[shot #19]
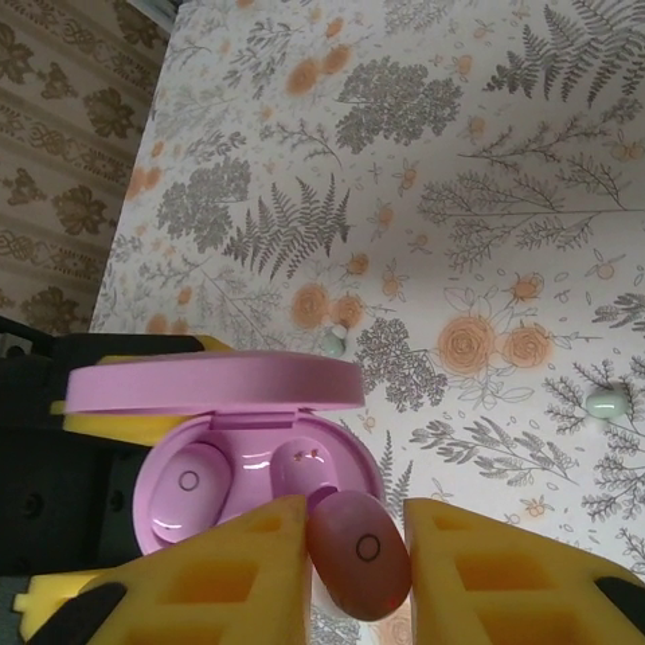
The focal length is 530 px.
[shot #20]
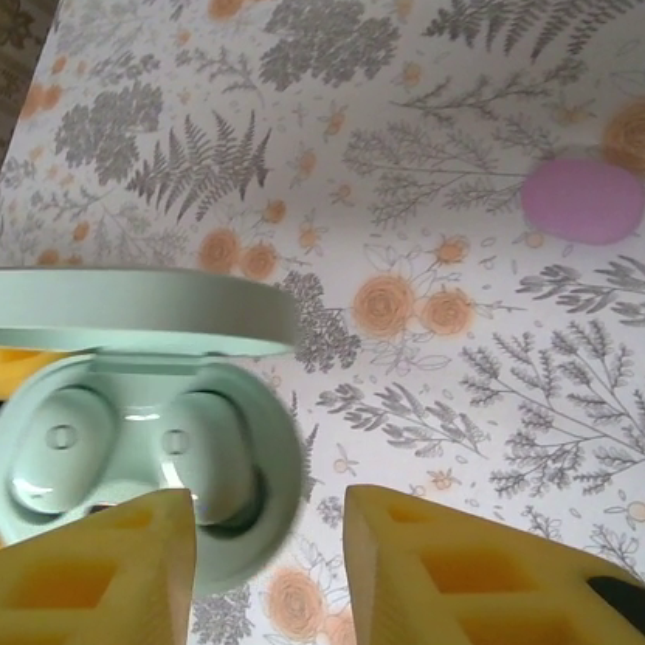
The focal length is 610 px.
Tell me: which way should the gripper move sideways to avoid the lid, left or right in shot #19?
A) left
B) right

B) right

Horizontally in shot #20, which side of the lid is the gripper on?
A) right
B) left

A) right

